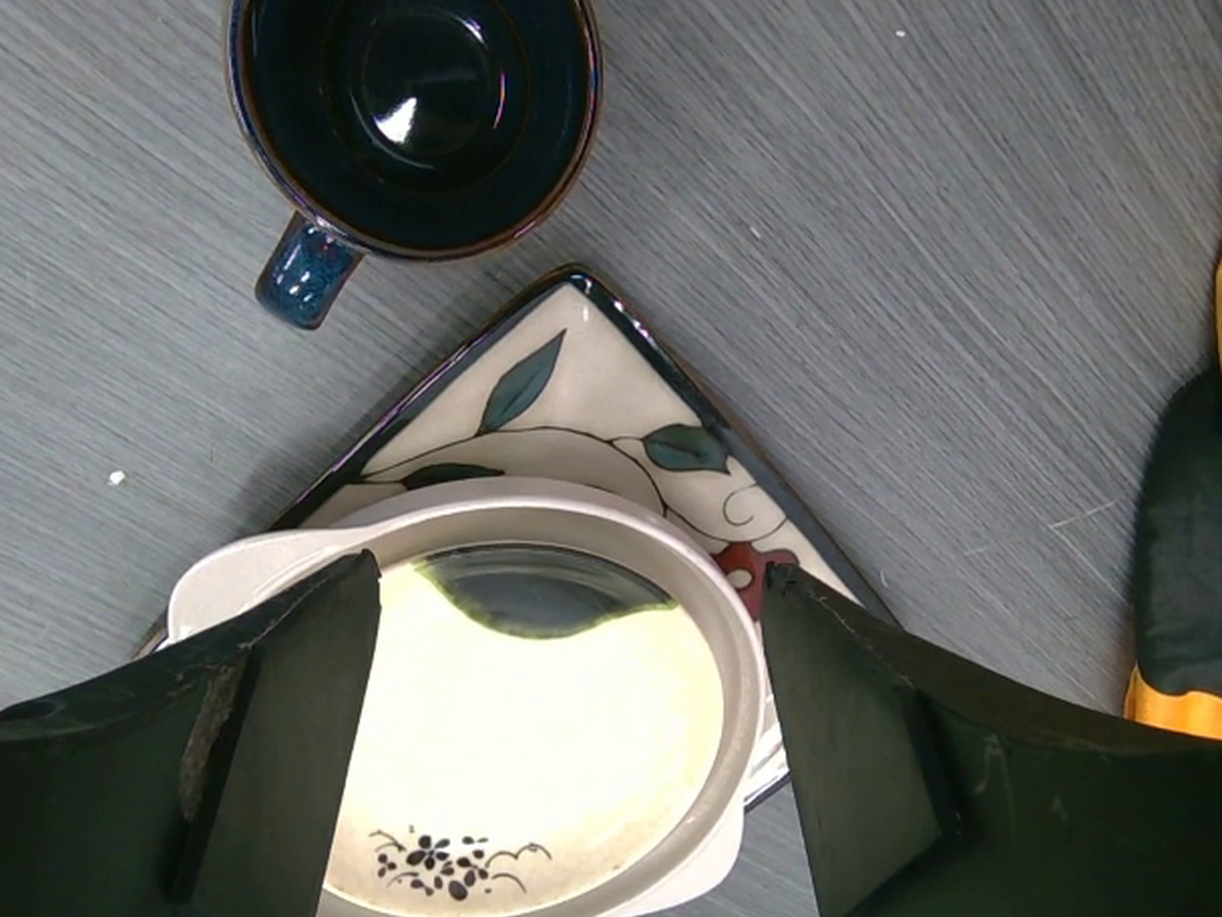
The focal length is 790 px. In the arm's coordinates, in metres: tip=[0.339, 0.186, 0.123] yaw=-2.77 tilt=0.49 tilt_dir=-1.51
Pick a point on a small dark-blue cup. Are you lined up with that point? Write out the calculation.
Small dark-blue cup: at (421, 129)
Where the gripper would land: (522, 418)
Gap right in the picture ≈ -0.023 m
Gap up in the picture ≈ 0.079 m
Picture right, in the arm's axes = (cos(yaw), sin(yaw)) = (cos(-2.77), sin(-2.77)) = (-0.932, -0.363)
Picture up, in the arm's axes = (-sin(yaw), cos(yaw)) = (0.363, -0.932)
Move = gap right × picture right + gap up × picture up = -0.023 × (-0.932, -0.363) + 0.079 × (0.363, -0.932) = (0.050, -0.065) m
Target = tip + move = (0.339, 0.186) + (0.050, -0.065) = (0.389, 0.121) m
Length of the move = √(0.050² + (-0.065)²) = 0.082 m
Lined up (within 0.02 m)? 0.082 ≥ 0.02, so no
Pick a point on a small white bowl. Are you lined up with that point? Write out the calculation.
Small white bowl: at (563, 823)
Where the gripper would land: (522, 418)
Gap right in the picture ≈ 0.011 m
Gap up in the picture ≈ -0.149 m
Picture right, in the arm's axes = (cos(yaw), sin(yaw)) = (cos(-2.77), sin(-2.77)) = (-0.932, -0.363)
Picture up, in the arm's axes = (-sin(yaw), cos(yaw)) = (0.363, -0.932)
Move = gap right × picture right + gap up × picture up = 0.011 × (-0.932, -0.363) + (-0.149) × (0.363, -0.932) = (-0.064, 0.135) m
Target = tip + move = (0.339, 0.186) + (-0.064, 0.135) = (0.275, 0.321) m
Length of the move = √((-0.064)² + 0.135²) = 0.149 m
Lined up (within 0.02 m)? 0.149 ≥ 0.02, so no
